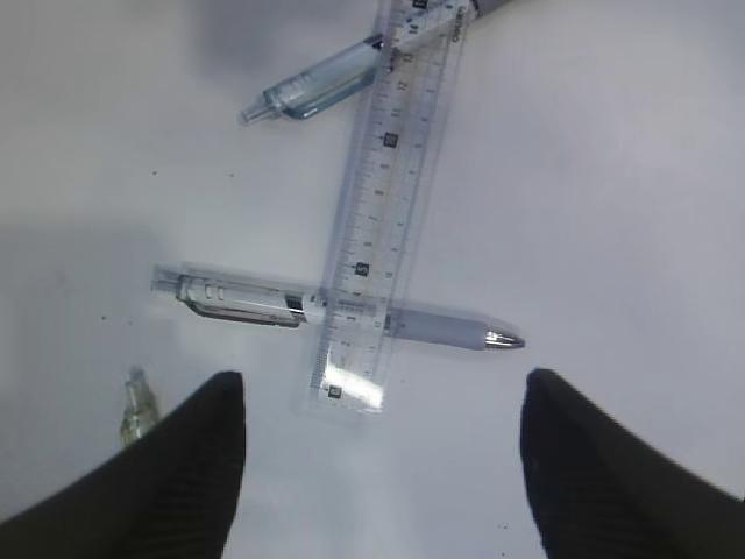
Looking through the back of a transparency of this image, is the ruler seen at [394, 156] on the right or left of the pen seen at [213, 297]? left
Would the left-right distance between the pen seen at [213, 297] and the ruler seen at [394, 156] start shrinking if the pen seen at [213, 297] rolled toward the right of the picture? yes
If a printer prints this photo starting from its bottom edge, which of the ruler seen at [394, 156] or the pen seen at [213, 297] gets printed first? the pen
